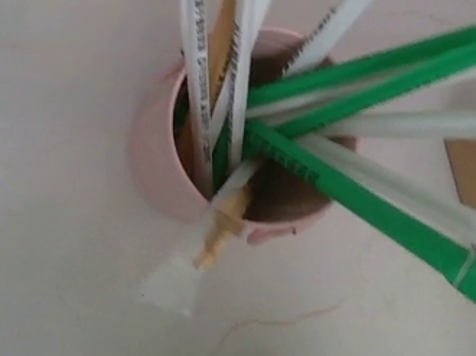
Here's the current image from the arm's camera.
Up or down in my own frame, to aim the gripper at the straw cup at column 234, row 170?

down

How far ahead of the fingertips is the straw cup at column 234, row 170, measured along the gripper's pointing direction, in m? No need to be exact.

0.16 meters

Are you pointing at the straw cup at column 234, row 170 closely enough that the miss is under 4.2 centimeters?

no

